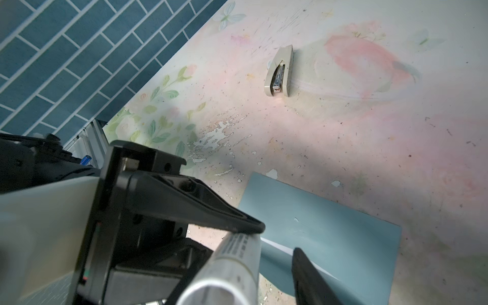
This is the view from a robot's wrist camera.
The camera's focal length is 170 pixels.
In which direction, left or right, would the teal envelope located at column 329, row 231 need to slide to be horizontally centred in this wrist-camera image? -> left
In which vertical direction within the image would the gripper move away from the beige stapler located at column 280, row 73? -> down
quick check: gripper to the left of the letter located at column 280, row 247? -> Yes
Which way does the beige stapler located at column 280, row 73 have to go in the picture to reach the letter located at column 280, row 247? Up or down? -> down
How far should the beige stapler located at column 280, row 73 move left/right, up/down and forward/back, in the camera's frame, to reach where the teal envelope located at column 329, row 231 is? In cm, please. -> 5.2 to the right, 25.9 down and 9.9 back
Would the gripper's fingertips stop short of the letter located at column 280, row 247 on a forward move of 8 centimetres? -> Yes
